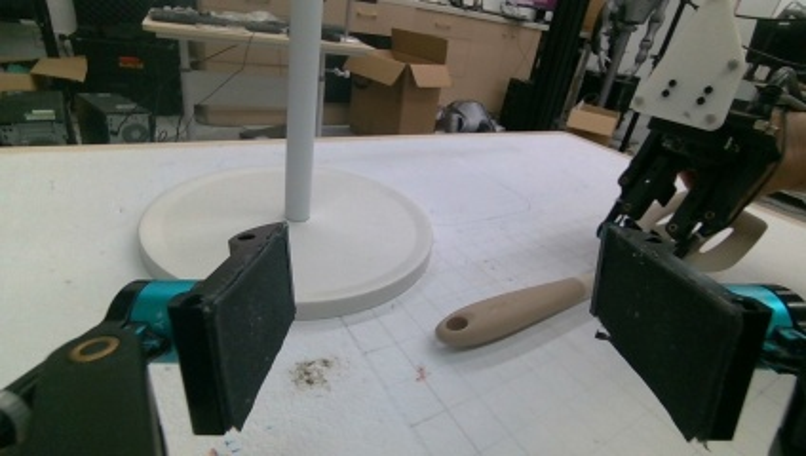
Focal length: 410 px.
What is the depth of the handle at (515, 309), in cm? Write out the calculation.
Physical size ≈ 2.1 cm
Endpoints: (510, 293), (522, 327)
Apparent size = √((522 - 510)² + (327 - 293)²) = 36 px
Distance = focal length × physical size / apparent size = 410 × 2.1 / 36 = 23.9 cm
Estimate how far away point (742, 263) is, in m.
0.385
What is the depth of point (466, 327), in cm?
22.7
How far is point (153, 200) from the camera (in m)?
0.325
